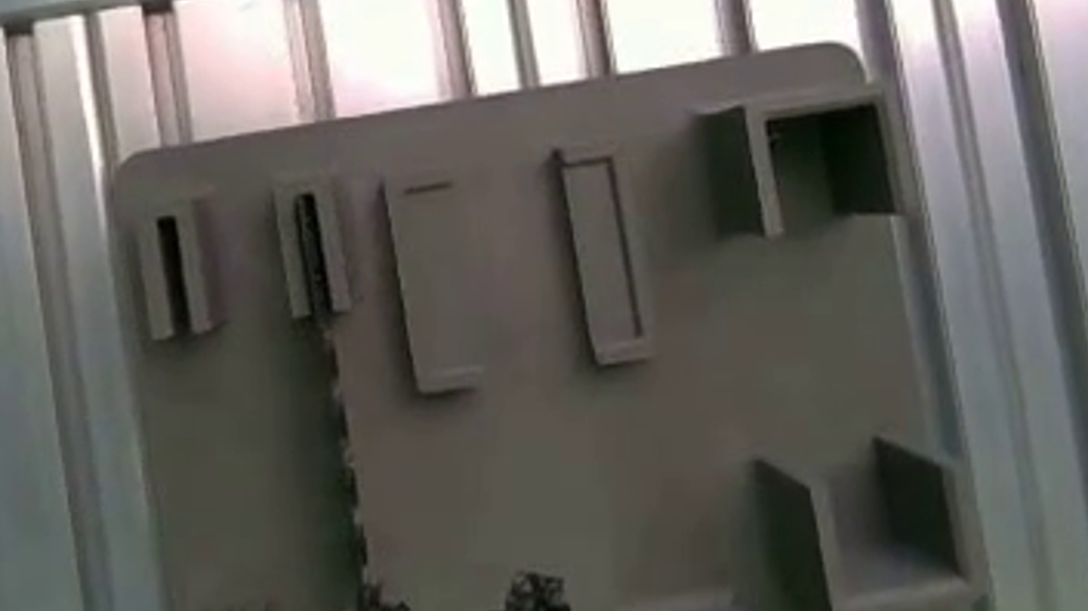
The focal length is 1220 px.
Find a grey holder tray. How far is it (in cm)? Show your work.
Pixel: (580, 331)
Opposite edges: (162, 523), (924, 413)
Apparent span = √((924 - 162)² + (523 - 413)²) = 770 px
Real span ≈ 20.9 cm
Distance = focal length × real span / apparent span = 1220 × 20.9 / 770 = 33.1 cm
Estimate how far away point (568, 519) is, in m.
0.33
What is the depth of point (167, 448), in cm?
33.0
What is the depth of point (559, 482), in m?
0.33
